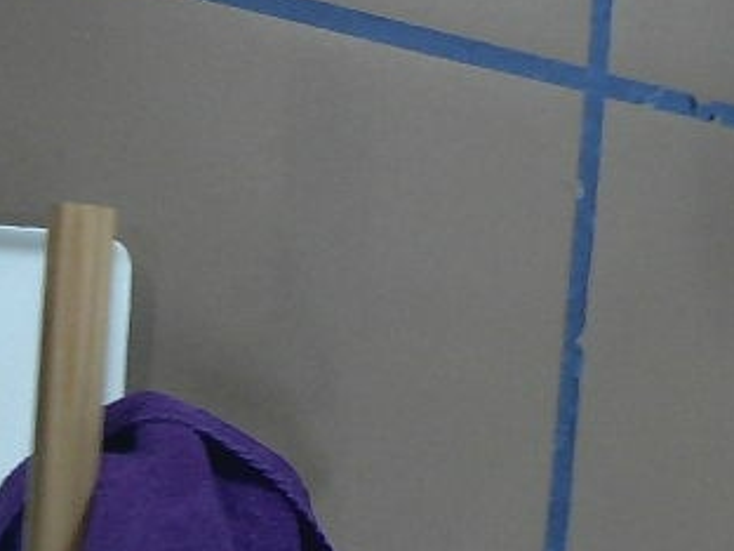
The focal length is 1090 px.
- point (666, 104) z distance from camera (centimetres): 44.9
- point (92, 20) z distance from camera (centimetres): 35.7
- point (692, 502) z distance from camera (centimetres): 44.8
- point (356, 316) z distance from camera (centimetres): 39.2
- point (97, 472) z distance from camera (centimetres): 21.7
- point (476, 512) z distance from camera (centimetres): 40.9
